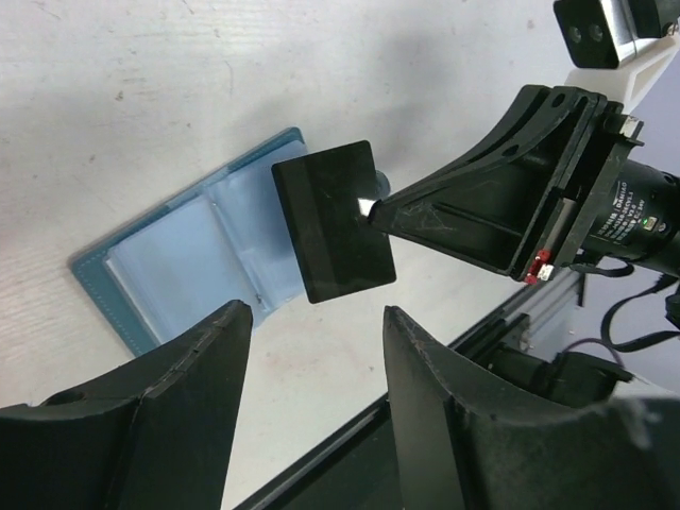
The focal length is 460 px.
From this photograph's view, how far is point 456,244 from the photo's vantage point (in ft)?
0.837

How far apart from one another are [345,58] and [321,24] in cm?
3.0

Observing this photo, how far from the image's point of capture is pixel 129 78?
0.226 meters

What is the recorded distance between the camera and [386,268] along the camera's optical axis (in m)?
0.266

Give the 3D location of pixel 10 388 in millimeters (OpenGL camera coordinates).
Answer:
(-160, -64, -215)

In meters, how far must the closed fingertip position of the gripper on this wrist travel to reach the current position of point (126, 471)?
0.091

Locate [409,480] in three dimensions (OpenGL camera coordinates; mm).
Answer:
(15, -48, -98)

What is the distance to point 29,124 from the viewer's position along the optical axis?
0.658 feet

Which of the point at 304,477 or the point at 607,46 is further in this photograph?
the point at 304,477

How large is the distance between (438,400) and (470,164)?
20.4cm

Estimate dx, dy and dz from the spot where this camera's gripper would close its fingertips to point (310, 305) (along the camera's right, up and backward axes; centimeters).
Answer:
(-1.4, -1.9, -19.9)

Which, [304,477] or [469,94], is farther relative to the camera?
[469,94]

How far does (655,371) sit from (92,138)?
2.718 feet

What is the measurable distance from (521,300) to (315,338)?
376 millimetres

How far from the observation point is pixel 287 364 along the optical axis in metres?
0.342

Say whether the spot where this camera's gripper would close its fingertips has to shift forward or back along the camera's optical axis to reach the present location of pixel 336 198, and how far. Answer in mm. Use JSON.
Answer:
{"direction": "forward", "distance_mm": 101}

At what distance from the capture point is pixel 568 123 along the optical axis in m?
0.229

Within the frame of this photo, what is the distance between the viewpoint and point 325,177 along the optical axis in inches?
9.67

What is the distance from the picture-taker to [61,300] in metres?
0.224

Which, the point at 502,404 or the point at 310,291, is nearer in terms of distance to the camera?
the point at 502,404

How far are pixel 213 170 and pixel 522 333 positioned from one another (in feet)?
1.660

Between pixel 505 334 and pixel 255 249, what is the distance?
0.418 metres

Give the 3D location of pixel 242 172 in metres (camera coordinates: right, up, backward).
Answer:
(-0.059, 0.049, -0.276)

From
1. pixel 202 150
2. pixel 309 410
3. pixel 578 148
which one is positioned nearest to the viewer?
pixel 578 148

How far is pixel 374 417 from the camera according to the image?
1.439 feet

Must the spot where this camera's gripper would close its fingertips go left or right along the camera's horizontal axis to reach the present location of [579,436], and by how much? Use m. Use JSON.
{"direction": "right", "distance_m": 0.028}

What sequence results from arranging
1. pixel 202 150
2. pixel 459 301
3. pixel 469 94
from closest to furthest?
pixel 202 150, pixel 469 94, pixel 459 301
